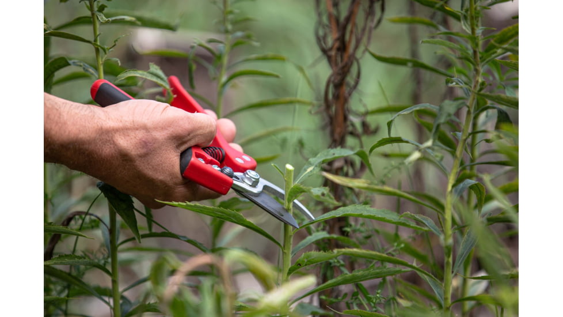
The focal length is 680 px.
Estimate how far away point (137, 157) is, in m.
0.478
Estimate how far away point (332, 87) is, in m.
0.665
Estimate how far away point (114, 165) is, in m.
0.475
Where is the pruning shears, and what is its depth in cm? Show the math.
Position in the image: (213, 157)
Opposite edges: (99, 79), (313, 219)
Span in the image = sqrt((313 - 99)^2 + (219 - 79)^2) = 256 px
Actual span: about 19.0 cm
Distance = focal length * actual span / span in the image = 680 * 19.0 / 256 = 50.5 cm
